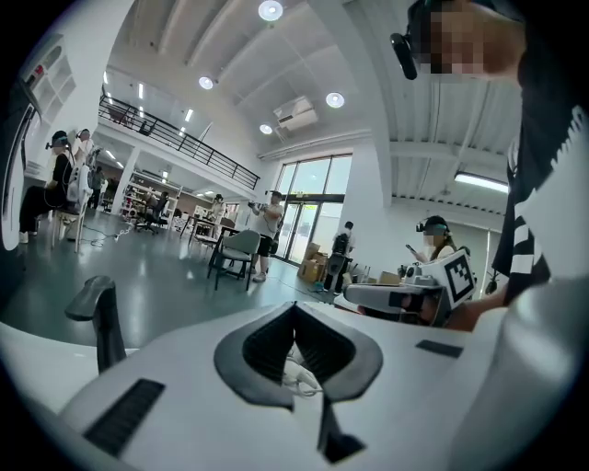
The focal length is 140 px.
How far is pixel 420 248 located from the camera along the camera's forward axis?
2.506 metres

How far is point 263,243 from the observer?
2.394m

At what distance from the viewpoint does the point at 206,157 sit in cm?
468.9

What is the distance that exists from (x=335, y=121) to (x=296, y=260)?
5.164 metres

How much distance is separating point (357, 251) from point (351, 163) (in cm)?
303.7

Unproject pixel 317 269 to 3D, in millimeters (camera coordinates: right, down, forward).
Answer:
(562, 838, 3214)

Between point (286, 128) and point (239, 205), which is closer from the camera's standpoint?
point (286, 128)

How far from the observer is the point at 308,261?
3385 millimetres

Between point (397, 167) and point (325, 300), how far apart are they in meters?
2.674

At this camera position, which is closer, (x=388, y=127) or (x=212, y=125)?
(x=388, y=127)

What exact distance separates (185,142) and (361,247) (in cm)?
708.9

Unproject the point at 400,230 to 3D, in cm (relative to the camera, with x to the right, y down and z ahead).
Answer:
(256.6, -8.2, 284.1)

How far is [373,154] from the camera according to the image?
3520 millimetres

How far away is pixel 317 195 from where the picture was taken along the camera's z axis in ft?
15.401

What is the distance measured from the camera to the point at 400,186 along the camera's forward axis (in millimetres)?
2493

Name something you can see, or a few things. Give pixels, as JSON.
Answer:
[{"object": "cord", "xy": [301, 374]}]

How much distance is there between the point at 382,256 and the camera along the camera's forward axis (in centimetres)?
298.4

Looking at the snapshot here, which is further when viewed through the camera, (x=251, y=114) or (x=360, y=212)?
(x=251, y=114)
